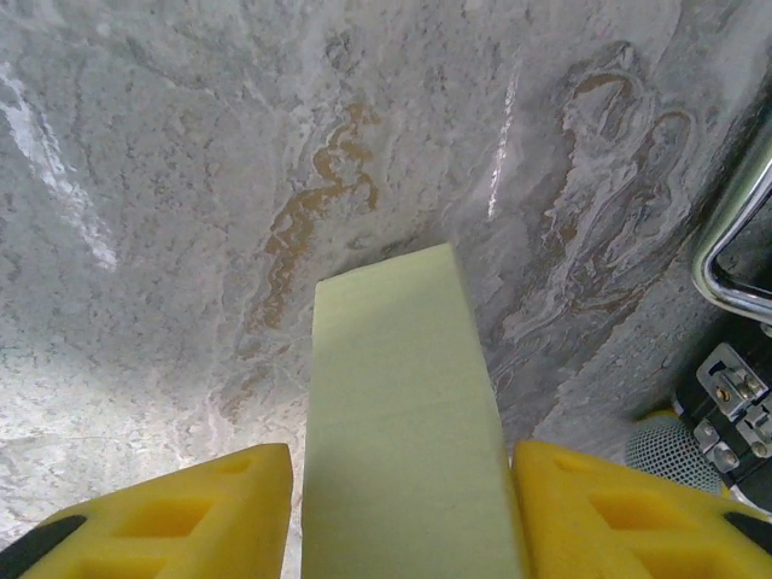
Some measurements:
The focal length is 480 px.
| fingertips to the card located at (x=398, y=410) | 0.011 m |
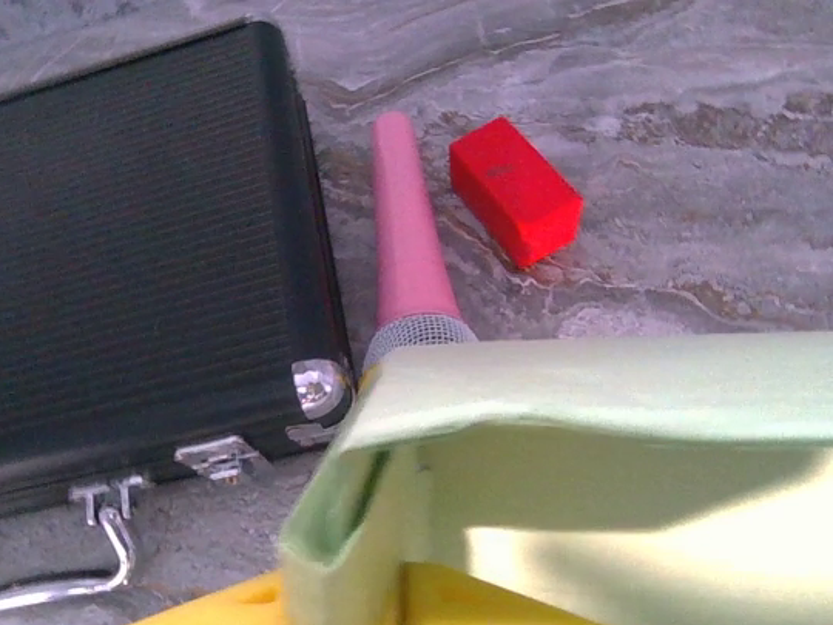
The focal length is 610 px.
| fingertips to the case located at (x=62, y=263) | 0.207 m |
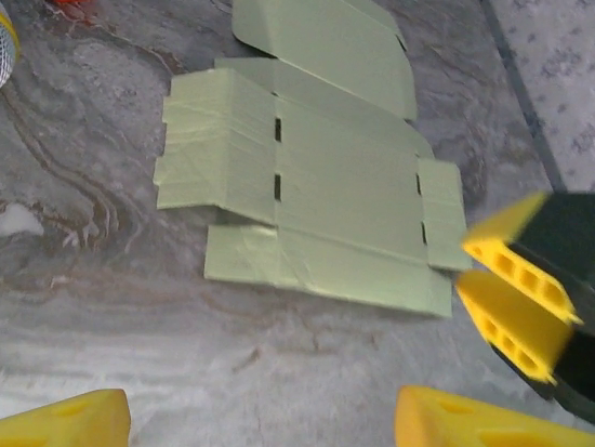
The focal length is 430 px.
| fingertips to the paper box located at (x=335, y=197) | 0.231 m |
